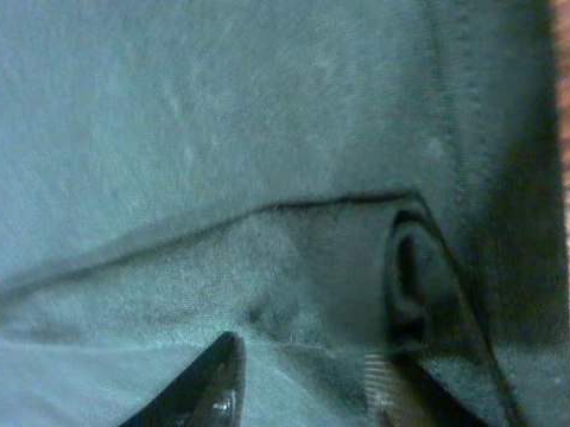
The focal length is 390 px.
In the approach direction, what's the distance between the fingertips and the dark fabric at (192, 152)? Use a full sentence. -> For the fingertips to be even with the dark fabric at (192, 152), the arm must advance 1.0 inches.
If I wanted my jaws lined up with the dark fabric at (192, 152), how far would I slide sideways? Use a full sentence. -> I need to move sideways to line up with the dark fabric at (192, 152), and the move is 1.1 inches left.
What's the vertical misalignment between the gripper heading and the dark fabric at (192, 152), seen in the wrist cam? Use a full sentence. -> In the wrist camera image, the vertical offset of the dark fabric at (192, 152) from the gripper's pointing line is 1.7 inches up.
